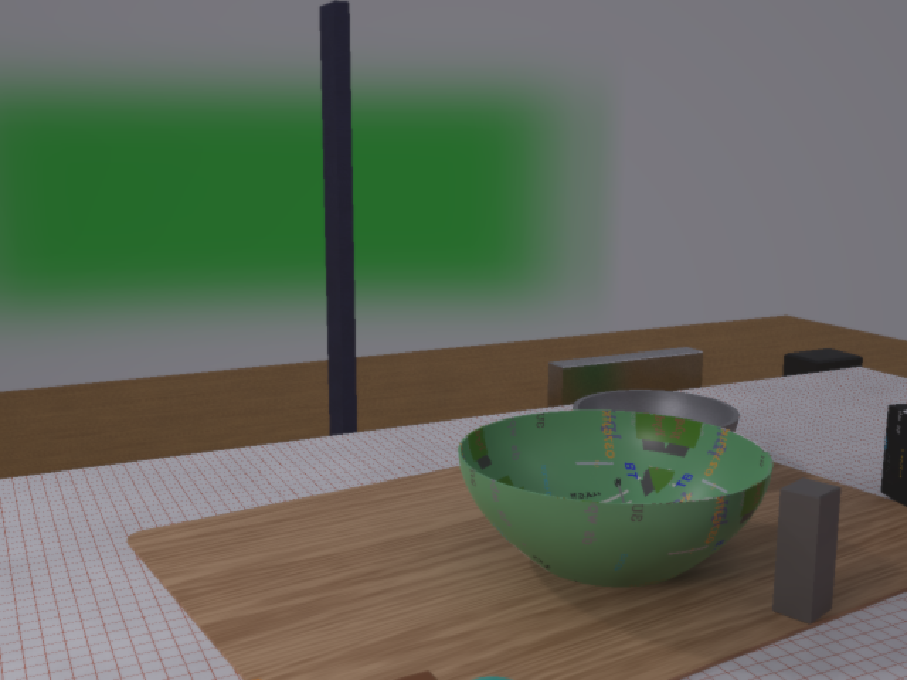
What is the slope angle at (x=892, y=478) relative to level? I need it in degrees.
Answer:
90°
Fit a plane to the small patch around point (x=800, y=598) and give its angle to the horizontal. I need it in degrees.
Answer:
90°
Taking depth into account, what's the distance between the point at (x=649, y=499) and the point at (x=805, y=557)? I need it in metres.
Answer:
0.15 m
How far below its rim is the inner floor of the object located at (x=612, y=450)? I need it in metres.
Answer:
0.06 m
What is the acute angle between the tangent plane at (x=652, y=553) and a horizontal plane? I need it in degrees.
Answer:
56°
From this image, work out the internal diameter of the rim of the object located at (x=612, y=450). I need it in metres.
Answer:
0.18 m
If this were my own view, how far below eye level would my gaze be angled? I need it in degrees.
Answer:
11°
